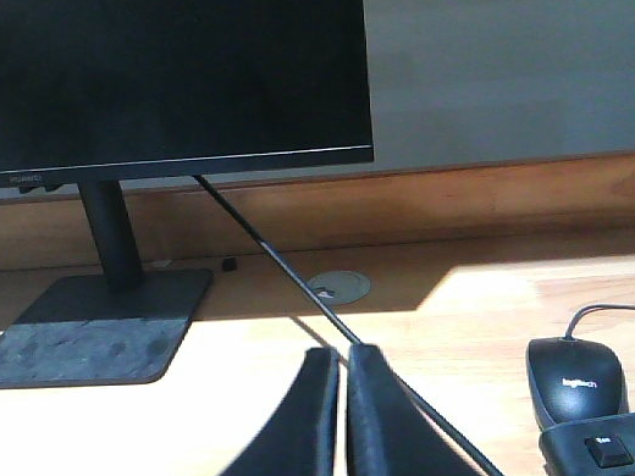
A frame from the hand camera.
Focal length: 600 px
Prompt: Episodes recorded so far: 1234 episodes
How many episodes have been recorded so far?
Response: 1234 episodes

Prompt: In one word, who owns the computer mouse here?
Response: Unknown

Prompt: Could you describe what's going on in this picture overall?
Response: A wooden desk holds a monitor on a dark stand at the left and a corded Logitech mouse at the right. A thin black rod or cable slants across the middle, and dark gripper parts show at the bottom edge. Bright light falls over part of the desktop.

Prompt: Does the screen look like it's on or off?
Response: It looks off.

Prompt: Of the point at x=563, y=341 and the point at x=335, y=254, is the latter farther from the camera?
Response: Yes.

